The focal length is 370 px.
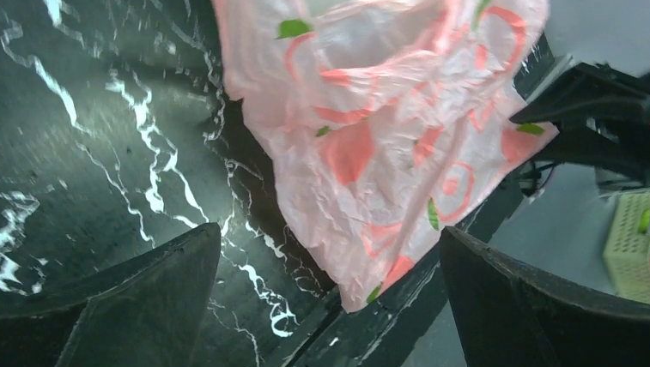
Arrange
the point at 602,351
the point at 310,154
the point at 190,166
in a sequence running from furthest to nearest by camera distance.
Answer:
the point at 190,166, the point at 310,154, the point at 602,351

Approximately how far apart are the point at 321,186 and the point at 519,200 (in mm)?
469

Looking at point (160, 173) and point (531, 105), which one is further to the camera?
point (531, 105)

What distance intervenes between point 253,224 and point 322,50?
0.587 feet

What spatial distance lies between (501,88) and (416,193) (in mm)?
149

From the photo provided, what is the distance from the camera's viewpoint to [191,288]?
4.79 inches

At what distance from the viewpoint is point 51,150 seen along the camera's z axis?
0.889 feet

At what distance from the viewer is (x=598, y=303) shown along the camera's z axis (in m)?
0.072

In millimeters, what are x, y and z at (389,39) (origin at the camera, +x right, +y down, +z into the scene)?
(47, -106, 273)

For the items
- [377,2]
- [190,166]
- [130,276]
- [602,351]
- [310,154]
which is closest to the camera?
[602,351]

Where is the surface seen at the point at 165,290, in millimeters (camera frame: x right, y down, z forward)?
(-44, 30, 103)

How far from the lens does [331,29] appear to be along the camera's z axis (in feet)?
0.821

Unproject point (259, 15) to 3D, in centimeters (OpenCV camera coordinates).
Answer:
(-4.3, -11.1, 24.6)

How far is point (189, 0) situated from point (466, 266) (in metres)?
0.331

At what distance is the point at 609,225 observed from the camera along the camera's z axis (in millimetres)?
838

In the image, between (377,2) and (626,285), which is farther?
(626,285)

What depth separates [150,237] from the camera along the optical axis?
0.305 metres

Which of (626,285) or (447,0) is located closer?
(447,0)

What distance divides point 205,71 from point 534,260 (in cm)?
61.9

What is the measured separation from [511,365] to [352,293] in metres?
0.247

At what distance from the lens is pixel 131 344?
86 mm

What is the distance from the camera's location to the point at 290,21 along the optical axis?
0.789 ft

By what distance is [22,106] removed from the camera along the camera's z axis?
0.264 metres
